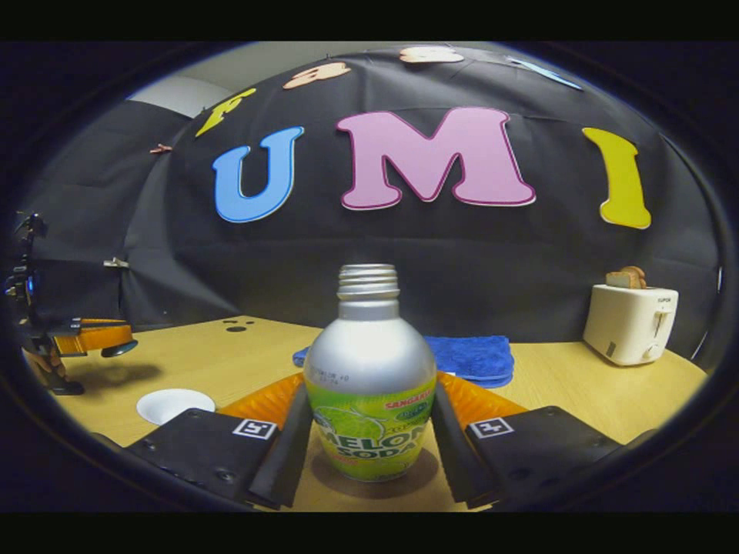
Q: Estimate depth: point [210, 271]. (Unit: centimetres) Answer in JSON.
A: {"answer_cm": 55.6}
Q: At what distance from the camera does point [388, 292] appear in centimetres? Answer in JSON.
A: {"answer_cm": 9.6}
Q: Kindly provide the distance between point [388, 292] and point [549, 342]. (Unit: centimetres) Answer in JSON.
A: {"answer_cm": 46.6}
